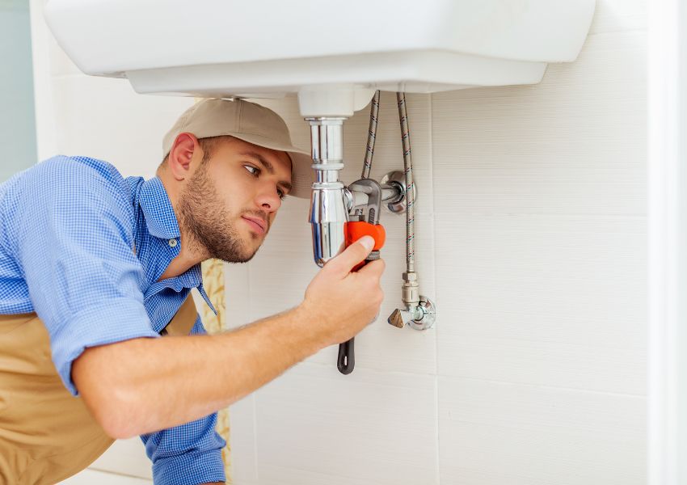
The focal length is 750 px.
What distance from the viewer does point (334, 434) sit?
1.28 m

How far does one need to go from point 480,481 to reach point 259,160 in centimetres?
60

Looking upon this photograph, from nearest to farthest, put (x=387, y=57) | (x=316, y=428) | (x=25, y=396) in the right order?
(x=387, y=57) < (x=25, y=396) < (x=316, y=428)

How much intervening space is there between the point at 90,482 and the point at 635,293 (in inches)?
44.8

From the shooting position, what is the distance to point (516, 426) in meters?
1.12

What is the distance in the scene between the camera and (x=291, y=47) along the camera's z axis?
2.44 feet

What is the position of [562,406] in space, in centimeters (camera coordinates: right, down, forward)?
(32, 24, 109)

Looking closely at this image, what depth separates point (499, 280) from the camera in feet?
3.63

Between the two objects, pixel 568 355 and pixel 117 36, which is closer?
pixel 117 36

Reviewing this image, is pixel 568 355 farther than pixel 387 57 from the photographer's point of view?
Yes

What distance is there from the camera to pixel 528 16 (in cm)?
82

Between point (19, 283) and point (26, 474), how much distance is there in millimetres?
319

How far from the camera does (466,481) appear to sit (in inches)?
46.1

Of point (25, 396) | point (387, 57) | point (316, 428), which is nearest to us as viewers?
point (387, 57)

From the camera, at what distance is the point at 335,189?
0.95 metres

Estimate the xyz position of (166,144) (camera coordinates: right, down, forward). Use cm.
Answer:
(-28, -15, 117)

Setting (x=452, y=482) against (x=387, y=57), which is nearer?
(x=387, y=57)

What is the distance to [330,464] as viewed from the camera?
1.29 m

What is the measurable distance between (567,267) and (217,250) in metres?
0.50

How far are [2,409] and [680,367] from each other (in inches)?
34.1

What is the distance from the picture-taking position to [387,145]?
45.8 inches

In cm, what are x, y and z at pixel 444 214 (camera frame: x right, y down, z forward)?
(15, -4, 113)

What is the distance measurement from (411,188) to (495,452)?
423 mm
